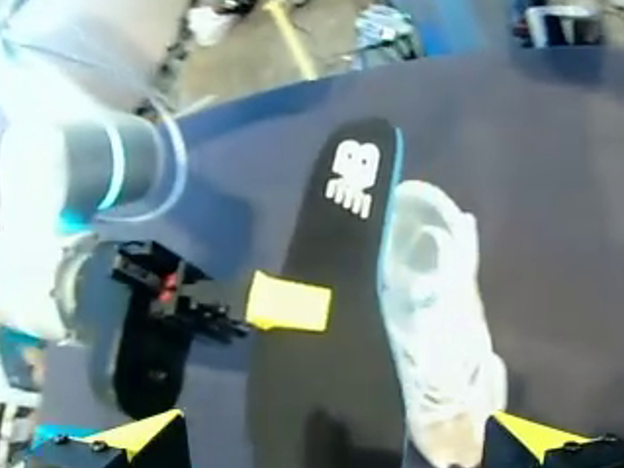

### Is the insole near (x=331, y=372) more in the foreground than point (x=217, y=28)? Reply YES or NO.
YES

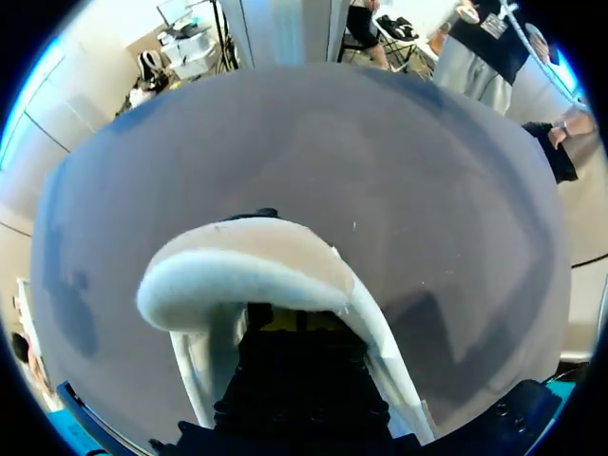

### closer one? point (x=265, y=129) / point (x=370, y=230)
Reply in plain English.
Of point (x=370, y=230) and point (x=265, y=129), the one nearer the lens is point (x=370, y=230).

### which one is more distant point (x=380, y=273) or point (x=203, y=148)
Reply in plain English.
Of point (x=380, y=273) and point (x=203, y=148), the one with the larger depth is point (x=203, y=148).

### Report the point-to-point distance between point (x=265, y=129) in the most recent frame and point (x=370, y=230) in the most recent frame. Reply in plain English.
Point (x=370, y=230) in the most recent frame lies at a distance from point (x=265, y=129) in the most recent frame of about 5.4 inches.

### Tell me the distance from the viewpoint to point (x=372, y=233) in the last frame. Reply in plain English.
The z-distance from the camera to point (x=372, y=233) in the last frame is 6.0 inches.

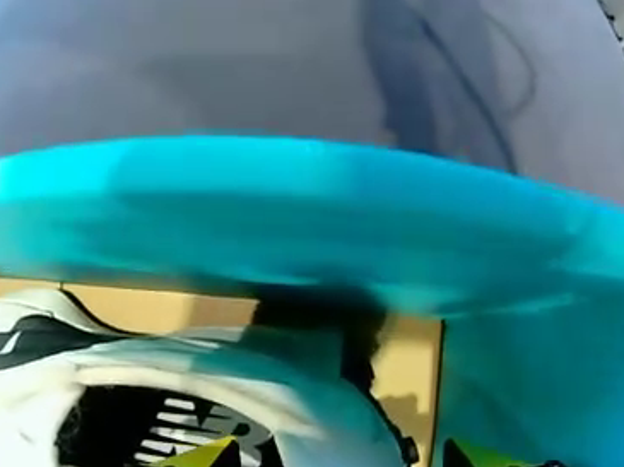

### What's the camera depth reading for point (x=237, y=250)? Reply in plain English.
From where the picture was taken, point (x=237, y=250) is about 3.0 inches away.

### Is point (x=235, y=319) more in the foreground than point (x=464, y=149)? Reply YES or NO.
YES

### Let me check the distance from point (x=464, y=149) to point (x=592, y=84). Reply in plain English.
Going straight from point (x=464, y=149) to point (x=592, y=84) covers 7.0 inches.

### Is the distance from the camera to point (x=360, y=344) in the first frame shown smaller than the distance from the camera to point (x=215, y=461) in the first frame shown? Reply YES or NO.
YES

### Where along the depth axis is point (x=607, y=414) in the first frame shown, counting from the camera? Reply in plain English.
In camera coordinates, point (x=607, y=414) in the first frame shown has a depth of 12.1 inches.

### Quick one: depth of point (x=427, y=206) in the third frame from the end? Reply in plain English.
Seen from the camera, point (x=427, y=206) in the third frame from the end lies at a depth of 15.3 inches.

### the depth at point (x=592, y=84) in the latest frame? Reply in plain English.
The z-distance from the camera to point (x=592, y=84) in the latest frame is 9.1 inches.

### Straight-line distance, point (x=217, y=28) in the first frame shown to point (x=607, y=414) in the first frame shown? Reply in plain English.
The 3D distance between point (x=217, y=28) in the first frame shown and point (x=607, y=414) in the first frame shown comes to 103.1 inches.

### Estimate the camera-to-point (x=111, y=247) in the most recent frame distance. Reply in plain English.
The z-distance from the camera to point (x=111, y=247) in the most recent frame is 3.2 inches.

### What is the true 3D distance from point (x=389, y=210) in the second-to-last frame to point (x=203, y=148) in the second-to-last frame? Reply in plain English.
From point (x=389, y=210) in the second-to-last frame to point (x=203, y=148) in the second-to-last frame it is 7.3 inches.

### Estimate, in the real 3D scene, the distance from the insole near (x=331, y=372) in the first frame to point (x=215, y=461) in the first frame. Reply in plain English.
The 3D distance between the insole near (x=331, y=372) in the first frame and point (x=215, y=461) in the first frame comes to 16.4 inches.

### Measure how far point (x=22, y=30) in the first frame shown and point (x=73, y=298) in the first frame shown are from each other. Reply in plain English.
The vector from point (x=22, y=30) in the first frame shown to point (x=73, y=298) in the first frame shown has a length of 82.8 inches.

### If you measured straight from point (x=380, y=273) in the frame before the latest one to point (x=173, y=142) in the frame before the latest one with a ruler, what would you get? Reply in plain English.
Between point (x=380, y=273) in the frame before the latest one and point (x=173, y=142) in the frame before the latest one, the distance is 9.8 inches.

